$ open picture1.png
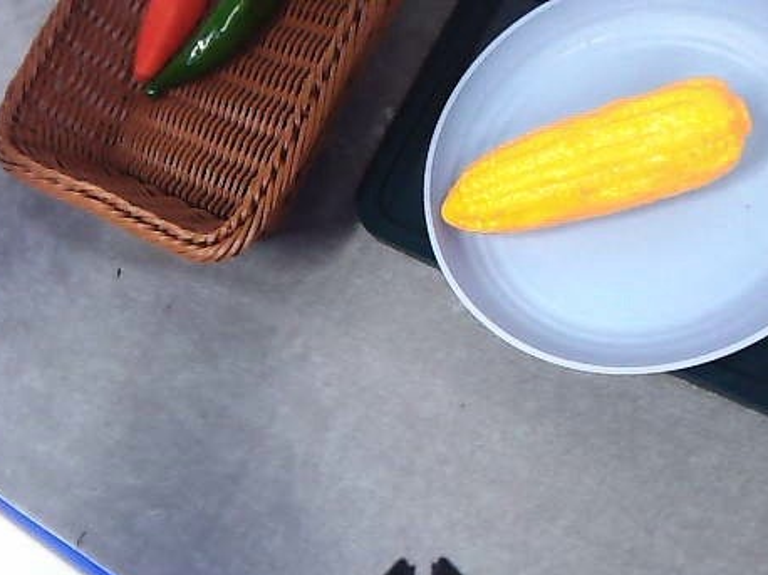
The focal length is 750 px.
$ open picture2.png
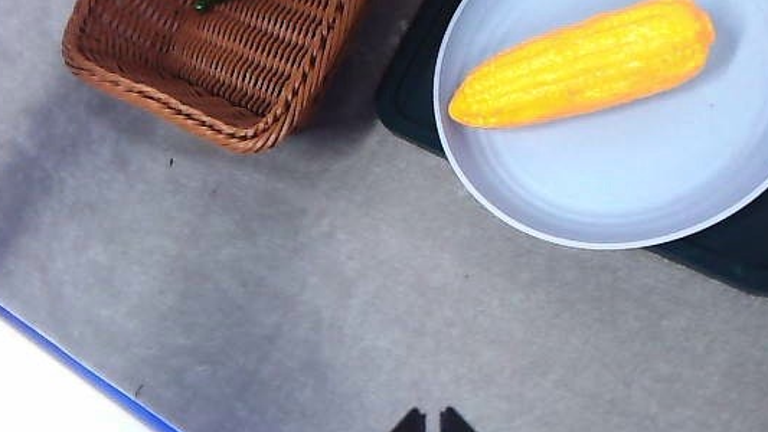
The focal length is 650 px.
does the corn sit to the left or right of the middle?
right

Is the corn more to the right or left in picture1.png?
right

